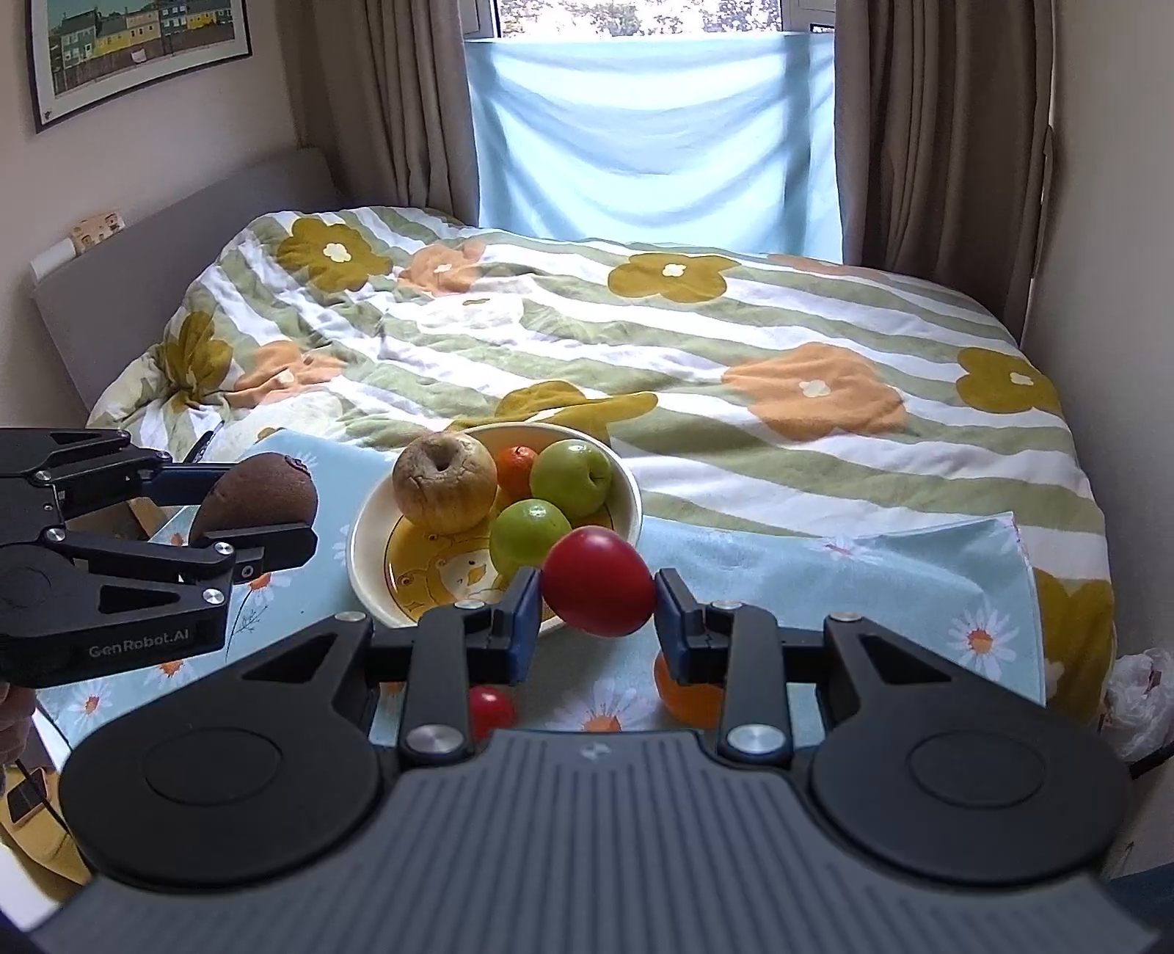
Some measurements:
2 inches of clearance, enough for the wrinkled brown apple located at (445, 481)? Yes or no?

No.

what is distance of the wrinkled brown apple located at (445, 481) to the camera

13.5 inches.

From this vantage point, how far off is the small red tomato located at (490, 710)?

10.1 inches.

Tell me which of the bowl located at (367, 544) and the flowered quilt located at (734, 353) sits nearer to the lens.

The bowl.

